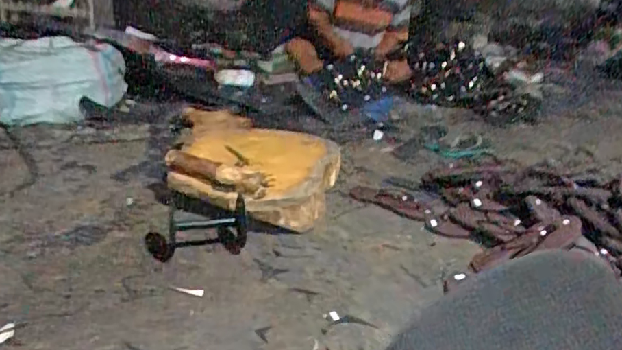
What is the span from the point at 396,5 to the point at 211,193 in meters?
1.552

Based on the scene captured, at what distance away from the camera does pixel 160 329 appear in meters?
0.969

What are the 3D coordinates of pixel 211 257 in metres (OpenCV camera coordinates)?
(-0.234, 0.194, 1.218)

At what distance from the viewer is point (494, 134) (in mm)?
2341

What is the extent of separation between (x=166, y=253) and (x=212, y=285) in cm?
16.2

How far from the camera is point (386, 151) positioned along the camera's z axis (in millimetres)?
2042

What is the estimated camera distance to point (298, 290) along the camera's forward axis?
3.693 feet

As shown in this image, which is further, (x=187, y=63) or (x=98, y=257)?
(x=187, y=63)

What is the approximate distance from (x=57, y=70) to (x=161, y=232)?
84.9cm

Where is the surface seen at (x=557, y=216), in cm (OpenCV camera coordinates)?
(61.0, 10.3, 128.7)

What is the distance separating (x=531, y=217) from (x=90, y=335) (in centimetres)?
104.3

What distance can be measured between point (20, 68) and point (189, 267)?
3.569ft

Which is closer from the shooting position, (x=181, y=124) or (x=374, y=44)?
(x=181, y=124)

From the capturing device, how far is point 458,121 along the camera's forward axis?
2265mm

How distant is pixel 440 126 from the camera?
2.242m

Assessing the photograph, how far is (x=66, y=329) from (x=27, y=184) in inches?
25.45

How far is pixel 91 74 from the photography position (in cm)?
177.8

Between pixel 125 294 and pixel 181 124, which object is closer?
pixel 125 294

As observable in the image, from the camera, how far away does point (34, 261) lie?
1132mm

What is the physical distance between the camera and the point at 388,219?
1568mm

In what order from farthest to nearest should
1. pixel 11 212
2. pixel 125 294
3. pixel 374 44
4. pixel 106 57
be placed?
pixel 374 44, pixel 106 57, pixel 11 212, pixel 125 294

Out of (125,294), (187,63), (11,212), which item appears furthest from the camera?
(187,63)

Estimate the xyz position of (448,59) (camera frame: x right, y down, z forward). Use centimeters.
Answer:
(64.9, -54.5, 245.1)
